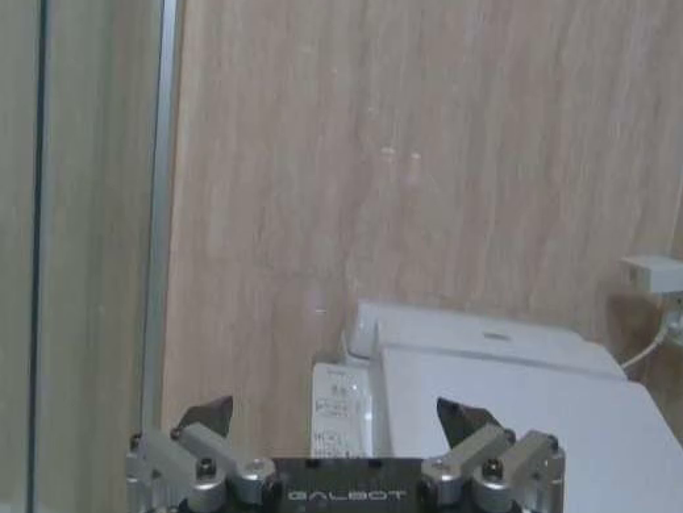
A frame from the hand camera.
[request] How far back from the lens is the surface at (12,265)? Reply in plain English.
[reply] Around 463 mm.
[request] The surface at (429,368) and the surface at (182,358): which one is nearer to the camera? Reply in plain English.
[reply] The surface at (429,368) sits closer.
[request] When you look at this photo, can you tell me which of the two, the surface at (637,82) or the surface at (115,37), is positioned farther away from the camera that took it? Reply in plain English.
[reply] The surface at (637,82) sits farther back.
